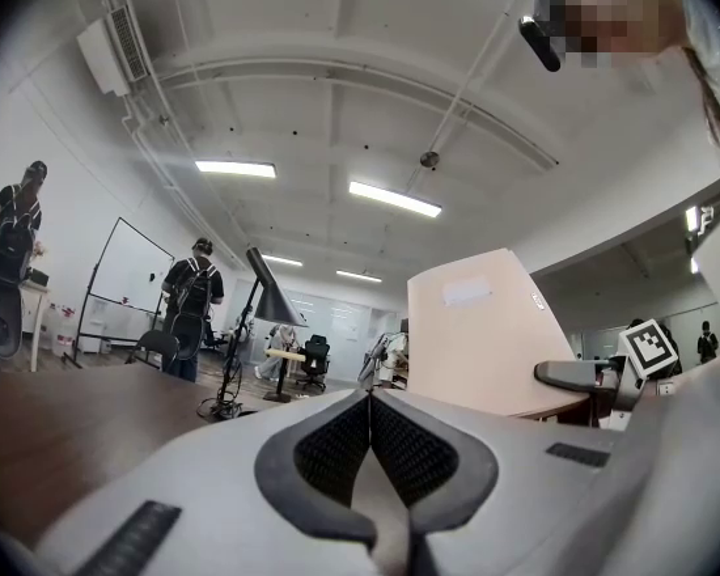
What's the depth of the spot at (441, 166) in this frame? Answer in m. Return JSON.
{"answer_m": 2.69}

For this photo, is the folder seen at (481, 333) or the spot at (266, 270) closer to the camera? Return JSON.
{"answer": "folder seen at (481, 333)"}

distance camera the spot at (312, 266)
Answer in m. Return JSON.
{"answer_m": 6.65}

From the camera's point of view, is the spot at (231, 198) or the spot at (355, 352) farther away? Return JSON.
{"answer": "spot at (355, 352)"}

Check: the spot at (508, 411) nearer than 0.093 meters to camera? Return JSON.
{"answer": false}

